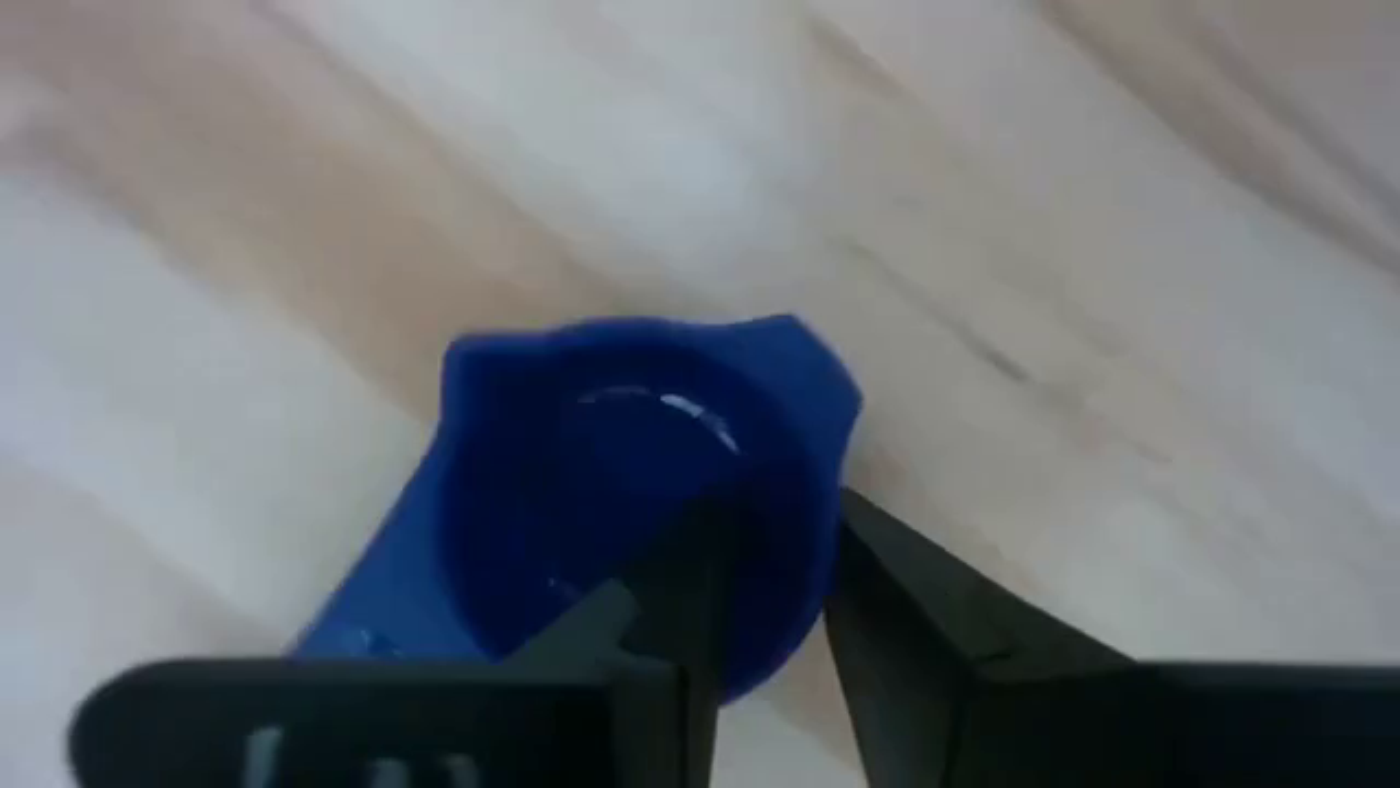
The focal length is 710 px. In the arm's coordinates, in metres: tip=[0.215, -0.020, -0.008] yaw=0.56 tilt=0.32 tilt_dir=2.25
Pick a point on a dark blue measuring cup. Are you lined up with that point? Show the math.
Dark blue measuring cup: at (591, 473)
Spot straight below the gripper: (780, 522)
Gap right in the image: about -0.027 m
Gap up in the image: about 0.008 m
Image right, in the arm's axes = (cos(yaw), sin(yaw)) = (cos(0.56), sin(0.56)) = (0.847, 0.531)
Image up, in the arm's axes = (-sin(yaw), cos(yaw)) = (-0.531, 0.847)
Move = gap right * image right + gap up * image up = -0.027 * (0.847, 0.531) + 0.008 * (-0.531, 0.847) = (-0.027, -0.008) m
Goal = tip + move = (0.215, -0.020) + (-0.027, -0.008) = (0.188, -0.028) m
Distance to move = sqrt((-0.027)^2 + (-0.008)^2) = 0.028 m
Lined up (within 0.02 m)? 0.028 >= 0.02, so no
